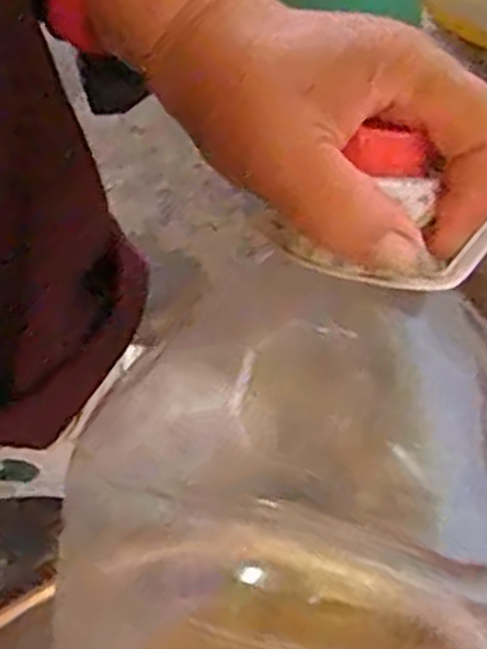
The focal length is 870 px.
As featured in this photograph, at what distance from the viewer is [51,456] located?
48.2 centimetres

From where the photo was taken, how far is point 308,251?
0.265m

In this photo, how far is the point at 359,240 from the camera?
0.835ft

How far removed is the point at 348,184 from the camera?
24.9cm

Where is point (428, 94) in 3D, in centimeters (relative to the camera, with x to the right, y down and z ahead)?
(5.6, -7.0, 25.6)

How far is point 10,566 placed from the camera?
524mm

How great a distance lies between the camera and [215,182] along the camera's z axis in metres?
0.669

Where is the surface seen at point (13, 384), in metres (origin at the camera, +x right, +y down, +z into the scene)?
(-0.104, 0.026, 0.405)

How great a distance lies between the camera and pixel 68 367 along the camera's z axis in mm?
404

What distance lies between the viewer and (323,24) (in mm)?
267

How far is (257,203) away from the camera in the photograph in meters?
0.274
